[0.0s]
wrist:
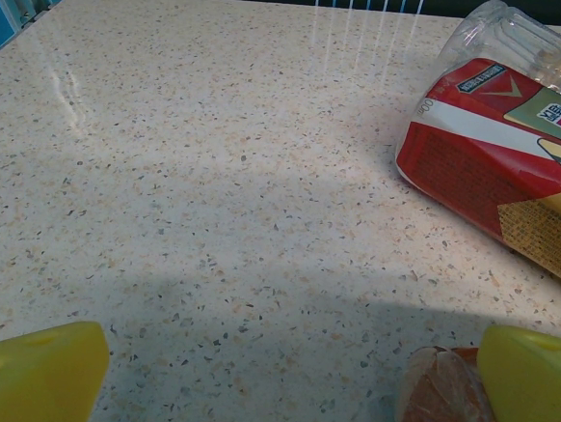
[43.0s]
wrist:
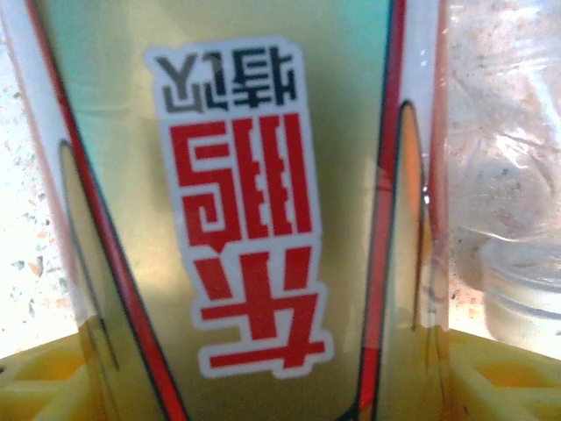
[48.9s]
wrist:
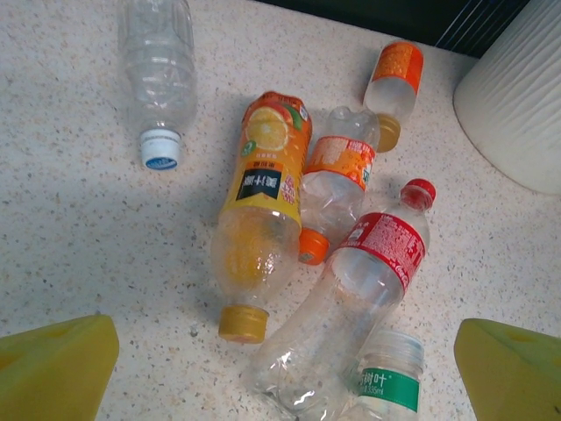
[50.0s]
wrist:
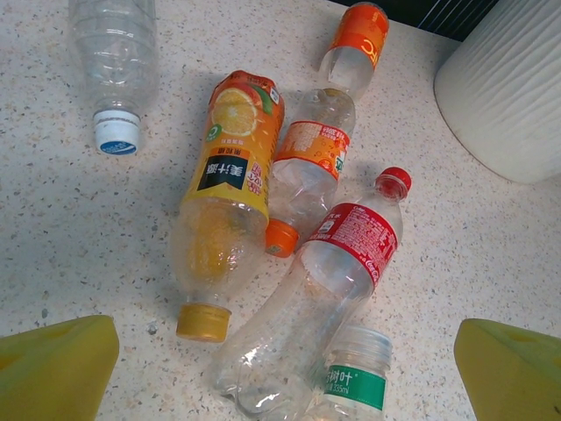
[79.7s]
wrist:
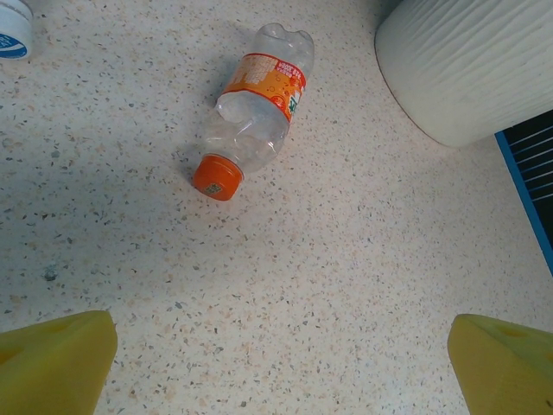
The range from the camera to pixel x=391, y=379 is 0.277 m.
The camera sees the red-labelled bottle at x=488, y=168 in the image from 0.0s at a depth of 0.167 m.
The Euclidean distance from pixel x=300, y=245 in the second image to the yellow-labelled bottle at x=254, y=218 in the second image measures 0.009 m.
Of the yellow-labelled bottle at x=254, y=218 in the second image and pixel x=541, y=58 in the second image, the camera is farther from pixel x=541, y=58 in the second image.
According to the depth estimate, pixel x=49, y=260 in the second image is 0.101 m from the camera.
